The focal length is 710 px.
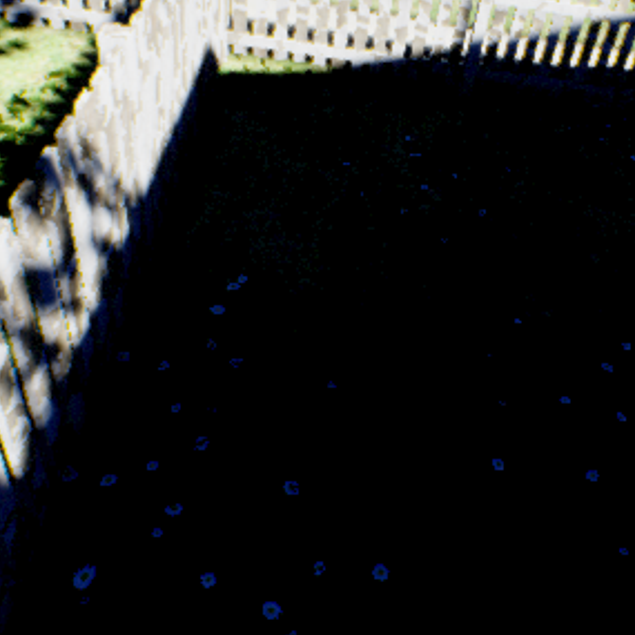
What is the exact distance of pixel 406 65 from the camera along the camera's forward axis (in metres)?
7.01

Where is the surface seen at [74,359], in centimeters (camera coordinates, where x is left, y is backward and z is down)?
(121, -402, 19)

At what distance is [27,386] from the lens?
3323 mm

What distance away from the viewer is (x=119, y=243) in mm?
4328

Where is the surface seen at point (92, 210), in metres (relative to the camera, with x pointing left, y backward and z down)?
(1.10, -3.85, -0.57)

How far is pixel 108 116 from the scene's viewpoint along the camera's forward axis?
378 centimetres

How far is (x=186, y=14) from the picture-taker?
5.23 meters

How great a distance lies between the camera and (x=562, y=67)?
688cm

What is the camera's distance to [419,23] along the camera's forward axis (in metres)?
6.71

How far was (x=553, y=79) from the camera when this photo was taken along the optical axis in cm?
697

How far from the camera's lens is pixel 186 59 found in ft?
17.5

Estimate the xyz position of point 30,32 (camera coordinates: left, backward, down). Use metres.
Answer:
(2.70, -7.21, -2.79)
